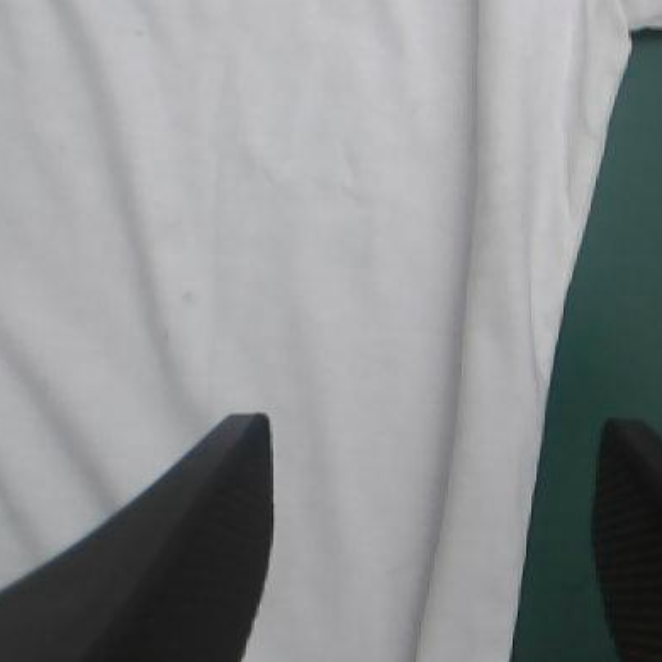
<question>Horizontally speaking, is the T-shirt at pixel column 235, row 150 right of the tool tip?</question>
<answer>No</answer>
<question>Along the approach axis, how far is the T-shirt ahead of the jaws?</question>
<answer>~19.0 centimetres</answer>
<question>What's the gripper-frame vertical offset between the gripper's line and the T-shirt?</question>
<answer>Up by 0.3 centimetres</answer>
